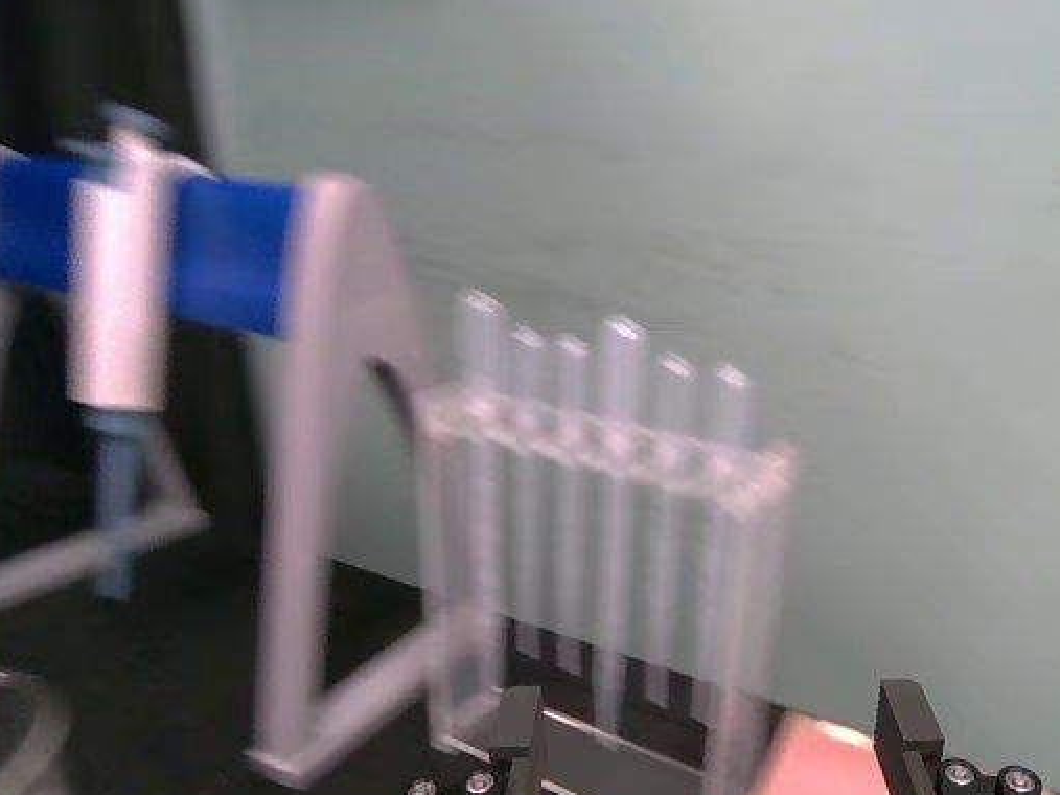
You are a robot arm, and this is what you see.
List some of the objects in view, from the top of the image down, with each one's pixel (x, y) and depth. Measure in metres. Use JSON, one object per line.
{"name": "white pipette", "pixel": [122, 212], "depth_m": 0.373}
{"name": "clear test tube", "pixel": [481, 319], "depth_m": 0.345}

